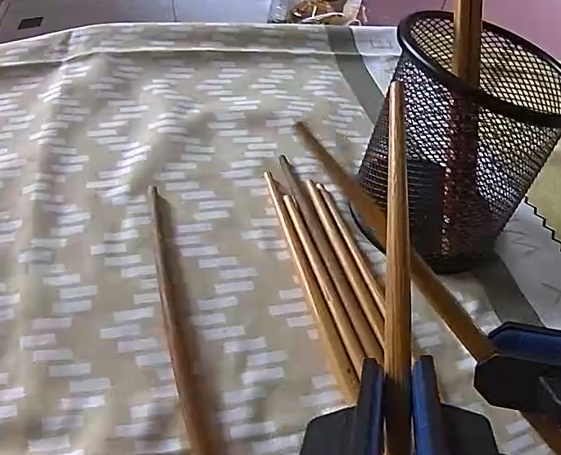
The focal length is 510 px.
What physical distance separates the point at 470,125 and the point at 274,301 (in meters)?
0.105

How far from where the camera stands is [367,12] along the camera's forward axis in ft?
4.760

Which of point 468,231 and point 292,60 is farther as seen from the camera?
point 292,60

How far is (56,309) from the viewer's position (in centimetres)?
18.8

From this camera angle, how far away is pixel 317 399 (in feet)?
0.588

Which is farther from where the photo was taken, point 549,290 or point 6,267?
point 549,290

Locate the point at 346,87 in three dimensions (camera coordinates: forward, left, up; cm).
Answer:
(33.5, -4.3, 9.6)

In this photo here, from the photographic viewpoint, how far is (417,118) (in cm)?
19.2

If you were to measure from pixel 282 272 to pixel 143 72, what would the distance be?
0.565 ft

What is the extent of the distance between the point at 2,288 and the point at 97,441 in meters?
0.079

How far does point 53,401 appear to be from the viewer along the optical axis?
0.531 feet

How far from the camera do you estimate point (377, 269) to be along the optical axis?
22.7cm

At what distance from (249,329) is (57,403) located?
0.267 feet

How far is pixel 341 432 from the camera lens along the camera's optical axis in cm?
9.2

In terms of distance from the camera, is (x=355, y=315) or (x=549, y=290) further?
(x=549, y=290)

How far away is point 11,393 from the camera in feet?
0.526

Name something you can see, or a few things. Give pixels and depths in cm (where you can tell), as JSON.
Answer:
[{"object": "wooden chopstick", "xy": [397, 272], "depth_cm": 12.9}, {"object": "black mesh cup", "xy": [479, 174]}]

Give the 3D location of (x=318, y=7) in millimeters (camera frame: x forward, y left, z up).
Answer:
(1568, -101, 730)
